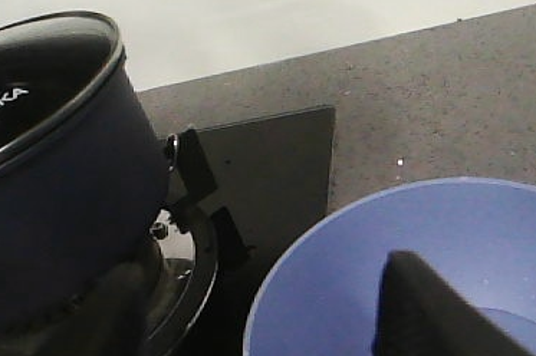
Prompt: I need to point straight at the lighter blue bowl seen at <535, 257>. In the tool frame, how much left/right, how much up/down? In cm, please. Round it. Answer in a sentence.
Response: To center the lighter blue bowl seen at <535, 257> on the tool axis, the gripper moves 12 cm to the right and 9 cm down.

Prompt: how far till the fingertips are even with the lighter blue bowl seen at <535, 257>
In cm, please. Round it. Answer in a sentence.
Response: Along the tool axis, the lighter blue bowl seen at <535, 257> sits beyond the tool tip by 16 cm.

